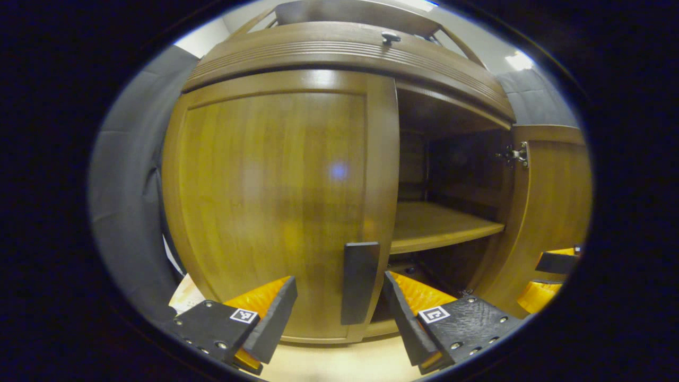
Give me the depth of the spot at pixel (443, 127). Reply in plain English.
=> The depth at the spot at pixel (443, 127) is 32.5 centimeters.
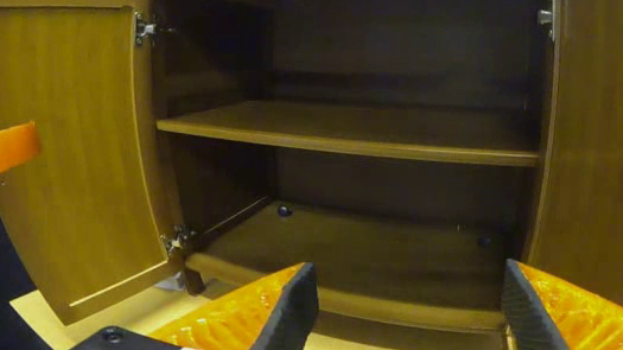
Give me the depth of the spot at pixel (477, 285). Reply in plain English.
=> The depth at the spot at pixel (477, 285) is 57.1 centimeters.
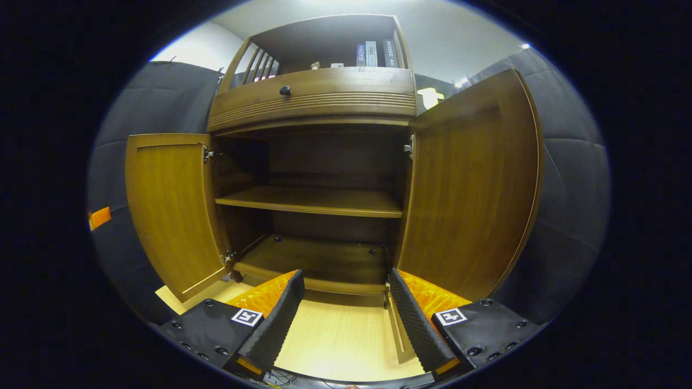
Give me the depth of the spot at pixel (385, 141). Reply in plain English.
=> The depth at the spot at pixel (385, 141) is 70.0 centimeters.
